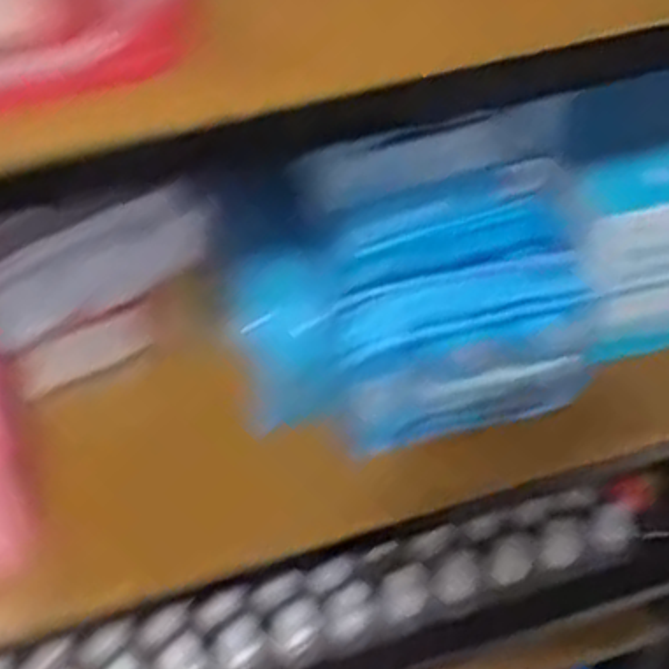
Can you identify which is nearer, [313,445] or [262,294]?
[262,294]

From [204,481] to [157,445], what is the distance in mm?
41

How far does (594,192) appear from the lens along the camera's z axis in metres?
0.67

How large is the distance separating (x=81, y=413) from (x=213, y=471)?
9.5 cm

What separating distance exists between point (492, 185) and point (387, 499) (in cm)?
27.6

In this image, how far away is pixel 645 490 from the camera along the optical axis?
0.93 meters

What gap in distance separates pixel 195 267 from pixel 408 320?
0.12 metres

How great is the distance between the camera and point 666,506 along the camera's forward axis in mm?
937

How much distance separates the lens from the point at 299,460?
836 mm

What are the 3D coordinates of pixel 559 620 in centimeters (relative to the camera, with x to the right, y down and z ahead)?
(17.5, 22.2, 96.7)

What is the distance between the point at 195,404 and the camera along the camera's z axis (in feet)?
2.68

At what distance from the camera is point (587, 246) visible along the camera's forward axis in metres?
0.67

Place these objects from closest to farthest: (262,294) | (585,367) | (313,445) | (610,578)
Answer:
(262,294) → (585,367) → (313,445) → (610,578)

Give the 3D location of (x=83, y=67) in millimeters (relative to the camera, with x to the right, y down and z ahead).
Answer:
(-83, -88, 417)

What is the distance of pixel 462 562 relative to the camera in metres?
0.92

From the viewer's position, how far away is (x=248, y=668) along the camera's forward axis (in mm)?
884

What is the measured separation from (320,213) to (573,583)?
0.43m

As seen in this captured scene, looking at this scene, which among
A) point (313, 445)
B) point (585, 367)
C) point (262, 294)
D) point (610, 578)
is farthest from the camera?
point (610, 578)

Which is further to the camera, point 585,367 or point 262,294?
point 585,367

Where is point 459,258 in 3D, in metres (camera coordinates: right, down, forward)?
(0.067, -0.040, 0.668)

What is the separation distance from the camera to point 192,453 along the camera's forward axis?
824 millimetres

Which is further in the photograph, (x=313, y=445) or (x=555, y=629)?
(x=555, y=629)

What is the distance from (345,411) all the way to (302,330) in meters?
0.06
